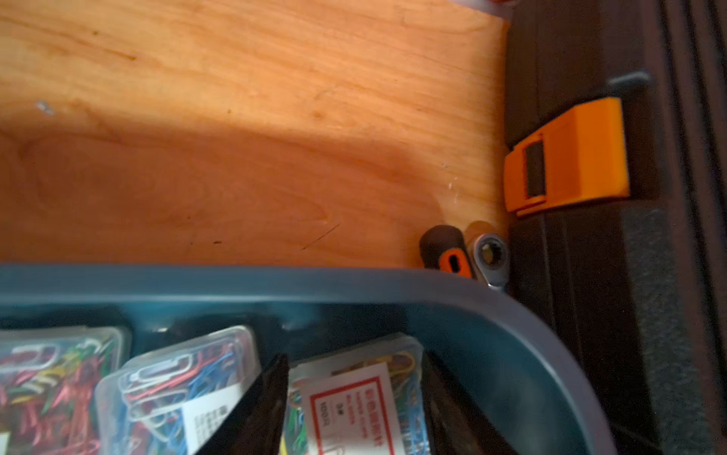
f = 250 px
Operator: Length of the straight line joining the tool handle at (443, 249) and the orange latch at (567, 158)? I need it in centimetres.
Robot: ~6.1 cm
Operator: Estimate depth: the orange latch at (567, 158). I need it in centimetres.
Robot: ~10.5 cm
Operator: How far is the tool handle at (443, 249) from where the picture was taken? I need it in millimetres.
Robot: ~126 mm
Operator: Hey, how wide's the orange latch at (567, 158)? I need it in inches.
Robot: ~1.4 in
